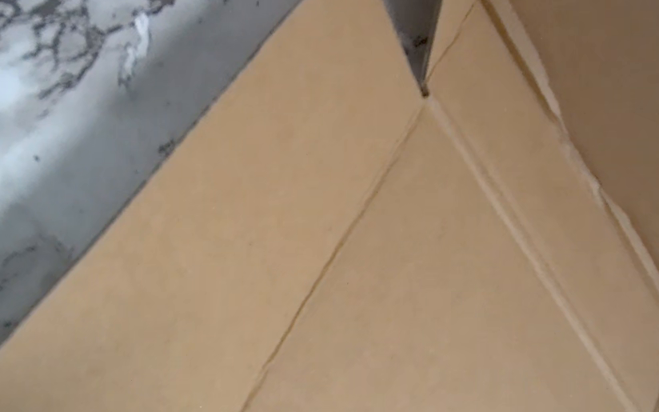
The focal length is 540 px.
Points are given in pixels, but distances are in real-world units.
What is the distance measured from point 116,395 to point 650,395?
0.212 metres

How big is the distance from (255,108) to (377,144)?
3.8cm

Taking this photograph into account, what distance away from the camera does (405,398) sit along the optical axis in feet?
0.442

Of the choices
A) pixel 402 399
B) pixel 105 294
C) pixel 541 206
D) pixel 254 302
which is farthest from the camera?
pixel 541 206

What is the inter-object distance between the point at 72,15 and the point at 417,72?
97 millimetres

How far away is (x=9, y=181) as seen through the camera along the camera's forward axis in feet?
0.269

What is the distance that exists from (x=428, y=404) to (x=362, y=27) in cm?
8.7

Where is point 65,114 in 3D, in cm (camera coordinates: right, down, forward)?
(-4.7, -1.6, 9.2)

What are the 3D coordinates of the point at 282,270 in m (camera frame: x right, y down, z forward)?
(-0.010, 0.013, 0.113)

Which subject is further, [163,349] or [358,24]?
[358,24]

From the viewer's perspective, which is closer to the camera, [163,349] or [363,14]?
[163,349]

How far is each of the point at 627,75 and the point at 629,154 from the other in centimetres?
3.0

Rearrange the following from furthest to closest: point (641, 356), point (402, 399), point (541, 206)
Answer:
point (641, 356) → point (541, 206) → point (402, 399)

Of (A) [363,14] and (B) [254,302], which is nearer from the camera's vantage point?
(B) [254,302]

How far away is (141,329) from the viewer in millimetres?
87

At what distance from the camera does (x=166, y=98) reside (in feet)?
0.353

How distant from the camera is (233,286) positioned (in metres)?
0.103

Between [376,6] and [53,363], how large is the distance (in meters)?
0.110

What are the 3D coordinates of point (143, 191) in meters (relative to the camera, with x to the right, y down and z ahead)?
(-0.033, -0.003, 0.092)

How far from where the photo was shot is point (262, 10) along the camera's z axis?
0.429 feet

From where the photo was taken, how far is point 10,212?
3.18 inches

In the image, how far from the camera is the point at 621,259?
0.746 feet

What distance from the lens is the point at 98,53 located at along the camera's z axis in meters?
0.100
